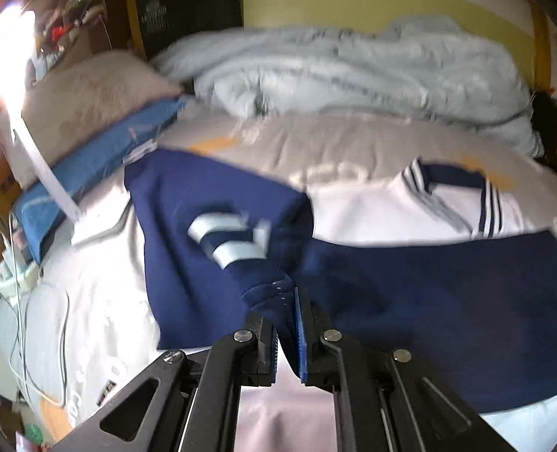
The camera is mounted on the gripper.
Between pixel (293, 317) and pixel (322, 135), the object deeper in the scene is pixel (322, 135).
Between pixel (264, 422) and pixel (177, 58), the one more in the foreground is pixel (264, 422).
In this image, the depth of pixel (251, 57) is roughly 19.6 inches.
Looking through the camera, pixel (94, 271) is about 9.0 inches away.
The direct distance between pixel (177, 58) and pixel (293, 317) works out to 33.8 inches.
